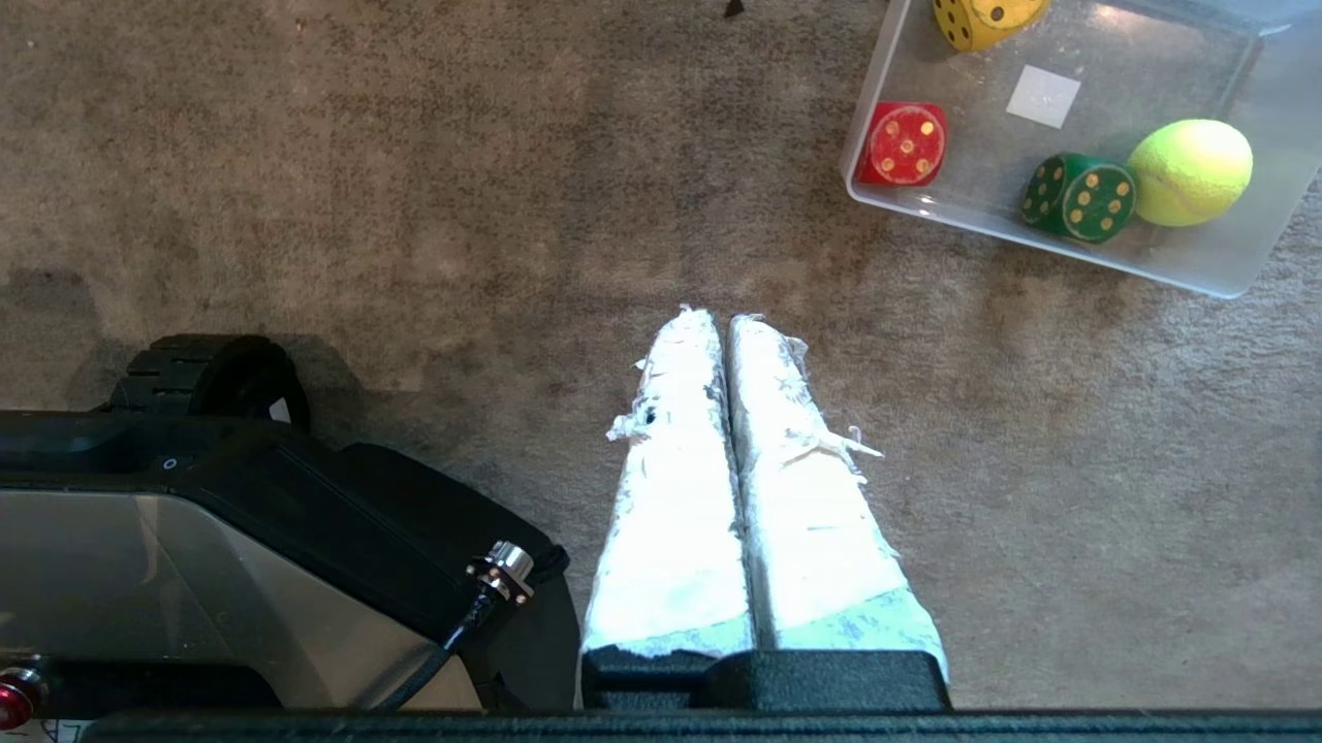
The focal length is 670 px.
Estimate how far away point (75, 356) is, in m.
0.532
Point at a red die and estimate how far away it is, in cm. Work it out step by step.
Location: (902, 158)
Edges: (898, 185), (907, 103)
Apparent size = √((907 - 898)² + (185 - 103)²) = 82 px
True size ≈ 4.7 cm
Distance from the camera = focal length × true size / apparent size = 670 × 4.7 / 82 = 38.4 cm
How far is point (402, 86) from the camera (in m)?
0.452
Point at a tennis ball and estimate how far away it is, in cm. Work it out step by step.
Location: (1191, 163)
Edges: (1183, 121), (1201, 221)
Apparent size = √((1201 - 1183)² + (221 - 121)²) = 102 px
True size ≈ 6.3 cm
Distance from the camera = focal length × true size / apparent size = 670 × 6.3 / 102 = 41.4 cm
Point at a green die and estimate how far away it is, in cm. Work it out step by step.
Location: (1080, 192)
Edges: (1068, 236), (1092, 157)
Apparent size = √((1092 - 1068)² + (236 - 157)²) = 83 px
True size ≈ 4.9 cm
Distance from the camera = focal length × true size / apparent size = 670 × 4.9 / 83 = 39.6 cm
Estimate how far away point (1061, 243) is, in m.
0.420
